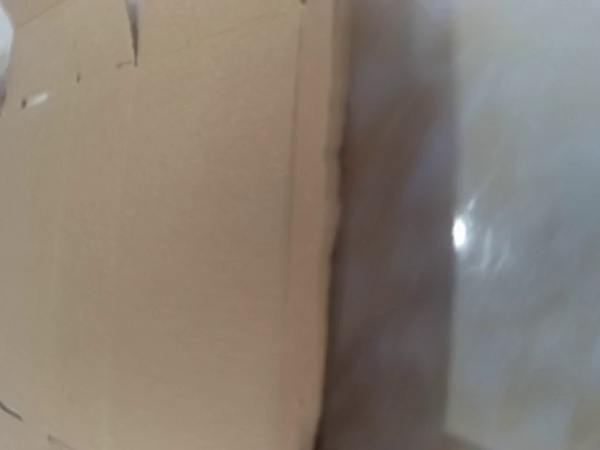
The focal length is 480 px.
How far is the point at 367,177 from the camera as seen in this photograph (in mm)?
138

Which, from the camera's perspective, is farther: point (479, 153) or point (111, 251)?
point (111, 251)

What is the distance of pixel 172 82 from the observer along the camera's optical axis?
0.19 meters

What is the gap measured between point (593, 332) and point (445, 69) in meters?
0.08

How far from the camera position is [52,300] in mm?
222

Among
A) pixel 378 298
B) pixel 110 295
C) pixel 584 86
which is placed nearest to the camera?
pixel 584 86

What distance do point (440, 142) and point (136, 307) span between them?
5.12 inches

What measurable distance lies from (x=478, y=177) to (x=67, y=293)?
0.620 ft

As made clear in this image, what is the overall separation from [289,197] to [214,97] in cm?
5.3

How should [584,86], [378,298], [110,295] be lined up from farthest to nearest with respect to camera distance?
[110,295]
[378,298]
[584,86]

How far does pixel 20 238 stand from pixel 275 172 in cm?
17.9

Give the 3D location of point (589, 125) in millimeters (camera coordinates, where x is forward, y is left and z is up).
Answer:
(106, -73, 25)

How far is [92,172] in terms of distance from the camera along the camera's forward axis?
211mm

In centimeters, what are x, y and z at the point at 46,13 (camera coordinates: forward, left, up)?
(25.7, 15.1, 12.9)

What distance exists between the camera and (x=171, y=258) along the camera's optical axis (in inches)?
6.89

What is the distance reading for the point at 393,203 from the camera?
0.435ft

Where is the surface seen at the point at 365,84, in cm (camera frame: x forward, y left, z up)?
(14.1, -2.1, 4.3)

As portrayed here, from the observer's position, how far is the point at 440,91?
128 mm

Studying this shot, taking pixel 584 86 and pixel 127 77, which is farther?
pixel 127 77

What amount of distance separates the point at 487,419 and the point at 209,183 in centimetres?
11.7

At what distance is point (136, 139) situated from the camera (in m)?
0.20

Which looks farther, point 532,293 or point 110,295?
point 110,295

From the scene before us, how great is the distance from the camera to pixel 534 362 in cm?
10.8
